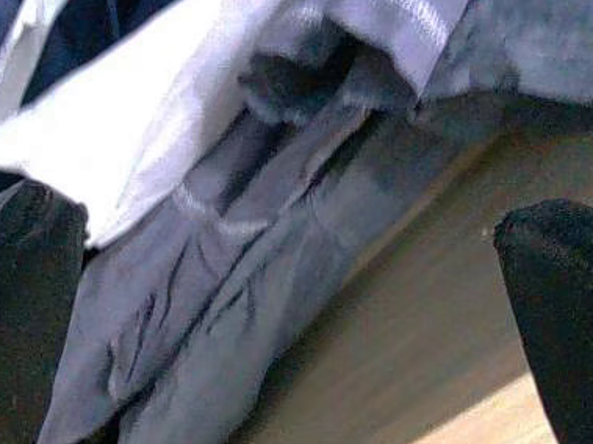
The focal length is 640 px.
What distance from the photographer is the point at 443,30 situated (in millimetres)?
209

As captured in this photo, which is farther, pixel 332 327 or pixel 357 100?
pixel 332 327

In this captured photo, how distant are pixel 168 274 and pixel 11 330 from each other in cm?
33.5

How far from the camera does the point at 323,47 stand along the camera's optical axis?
23.4 centimetres

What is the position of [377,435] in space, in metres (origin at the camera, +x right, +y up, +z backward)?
(0.037, -0.099, -0.304)

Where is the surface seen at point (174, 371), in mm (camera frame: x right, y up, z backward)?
(-83, -101, -430)

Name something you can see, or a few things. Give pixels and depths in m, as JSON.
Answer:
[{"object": "grey trousers", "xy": [243, 291], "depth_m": 0.404}]

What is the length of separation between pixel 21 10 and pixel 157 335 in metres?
0.227

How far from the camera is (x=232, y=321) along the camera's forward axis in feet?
1.345

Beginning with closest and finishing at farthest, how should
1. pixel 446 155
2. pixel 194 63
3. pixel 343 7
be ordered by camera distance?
pixel 343 7 < pixel 194 63 < pixel 446 155

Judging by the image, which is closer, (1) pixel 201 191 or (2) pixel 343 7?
(2) pixel 343 7

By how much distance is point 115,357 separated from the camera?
431 mm

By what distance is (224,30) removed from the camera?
267 mm

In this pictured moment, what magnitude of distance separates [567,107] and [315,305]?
20.2 cm

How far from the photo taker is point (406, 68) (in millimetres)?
207

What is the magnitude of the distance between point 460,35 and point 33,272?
0.658 feet

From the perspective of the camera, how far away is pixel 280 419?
39.2cm

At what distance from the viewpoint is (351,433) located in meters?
0.326
